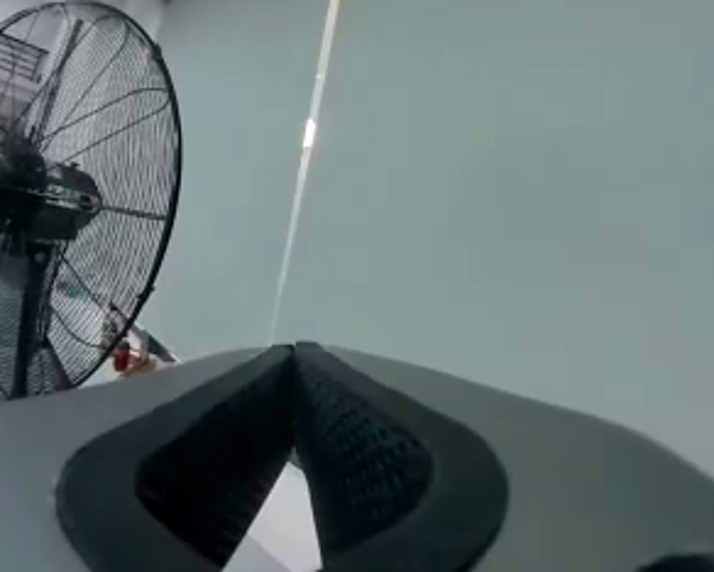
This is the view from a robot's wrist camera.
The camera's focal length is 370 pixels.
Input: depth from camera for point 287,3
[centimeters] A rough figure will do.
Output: 113 centimeters.
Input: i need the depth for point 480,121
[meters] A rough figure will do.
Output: Around 0.76 meters.
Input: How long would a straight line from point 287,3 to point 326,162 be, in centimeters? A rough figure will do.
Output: Around 77 centimeters.
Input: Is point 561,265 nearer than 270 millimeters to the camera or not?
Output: no
